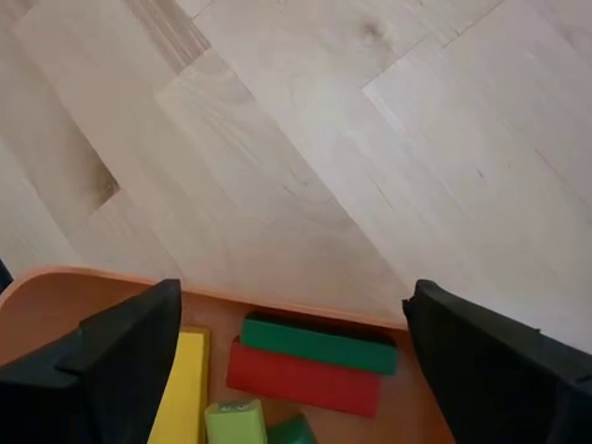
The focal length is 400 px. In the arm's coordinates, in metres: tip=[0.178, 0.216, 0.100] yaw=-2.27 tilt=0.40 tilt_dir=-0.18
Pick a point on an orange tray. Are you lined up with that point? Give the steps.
Orange tray: pixel (31, 307)
Going straight down, the gripper lands at: (323, 257)
Offset right in the image ≈ -0.120 m
Offset up in the image ≈ -0.019 m
Image right, in the arm's axes = (cos(yaw), sin(yaw)) = (cos(-2.27), sin(-2.27)) = (-0.644, -0.765)
Image up, in the arm's axes = (-sin(yaw), cos(yaw)) = (0.765, -0.644)
Move = offset right × image right + offset up × image up = -0.120 × (-0.644, -0.765) + (-0.019) × (0.765, -0.644) = (0.063, 0.104) m
Goal = tip + move = (0.178, 0.216) + (0.063, 0.104) = (0.241, 0.320) m
Length of the move = √(0.063² + 0.104²) = 0.122 m
Lined up (within 0.02 m)? 0.122 ≥ 0.02, so no
